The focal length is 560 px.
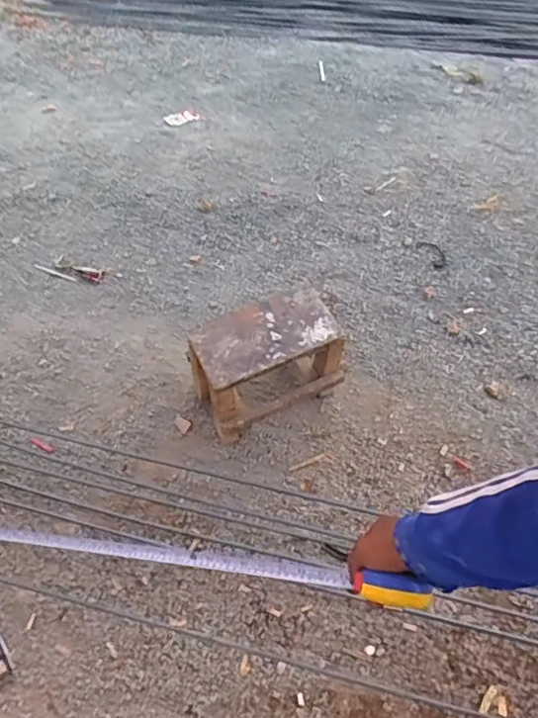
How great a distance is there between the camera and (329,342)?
4.125ft

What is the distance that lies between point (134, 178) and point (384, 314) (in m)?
1.051

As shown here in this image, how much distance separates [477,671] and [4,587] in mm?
998

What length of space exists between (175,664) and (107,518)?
0.342 m

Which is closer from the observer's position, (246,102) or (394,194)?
(394,194)

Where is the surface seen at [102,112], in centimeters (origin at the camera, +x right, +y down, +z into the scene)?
(-66.6, -98.6, 222.2)

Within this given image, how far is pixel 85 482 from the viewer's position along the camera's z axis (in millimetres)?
1298

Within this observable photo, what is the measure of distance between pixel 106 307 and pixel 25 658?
93.1 cm

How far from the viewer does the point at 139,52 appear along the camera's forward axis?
236.5cm

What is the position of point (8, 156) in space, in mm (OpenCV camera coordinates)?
(-989, -767, 2111)

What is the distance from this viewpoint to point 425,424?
4.538 ft

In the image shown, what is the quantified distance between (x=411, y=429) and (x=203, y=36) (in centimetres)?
196.0

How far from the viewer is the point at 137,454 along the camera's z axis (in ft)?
4.514

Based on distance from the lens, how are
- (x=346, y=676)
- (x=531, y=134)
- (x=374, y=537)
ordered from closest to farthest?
(x=374, y=537), (x=346, y=676), (x=531, y=134)

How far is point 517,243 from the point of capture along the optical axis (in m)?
1.750

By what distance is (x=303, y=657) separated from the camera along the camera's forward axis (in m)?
1.099

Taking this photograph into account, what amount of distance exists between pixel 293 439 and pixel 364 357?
309mm

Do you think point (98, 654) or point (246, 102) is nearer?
point (98, 654)

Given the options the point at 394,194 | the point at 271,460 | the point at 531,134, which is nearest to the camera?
the point at 271,460

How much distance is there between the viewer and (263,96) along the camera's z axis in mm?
2200

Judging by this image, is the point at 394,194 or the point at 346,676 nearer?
the point at 346,676

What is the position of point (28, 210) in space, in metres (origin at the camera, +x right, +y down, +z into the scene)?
(-0.839, -0.518, 1.937)

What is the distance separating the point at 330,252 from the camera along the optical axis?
5.763 ft
